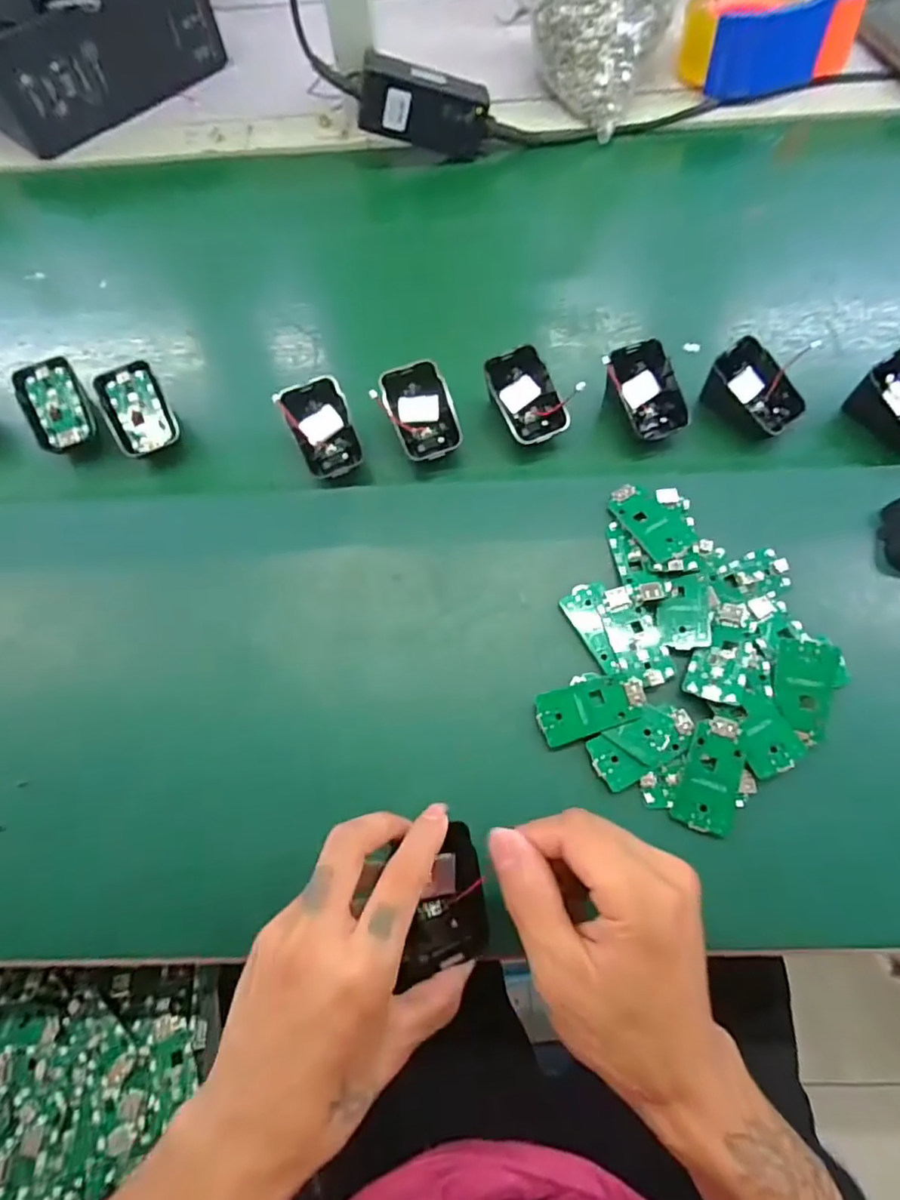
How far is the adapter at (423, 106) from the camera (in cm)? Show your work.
Opposite edges: (360, 90), (488, 131)
Actual size ≈ 12.2 cm
Size in the image = √((488 − 360)² + (131 − 90)²) = 134 px
Focal length ≈ 590 px
Depth = focal length × actual size / size in the image = 590 × 12.2 / 134 = 53.7 cm
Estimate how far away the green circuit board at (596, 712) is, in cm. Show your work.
Opposite edges: (538, 728), (638, 684)
Actual size ≈ 6.6 cm
Size in the image = √((638 − 538)² + (728 − 684)²) = 109 px
Depth = focal length × actual size / size in the image = 590 × 6.6 / 109 = 35.7 cm
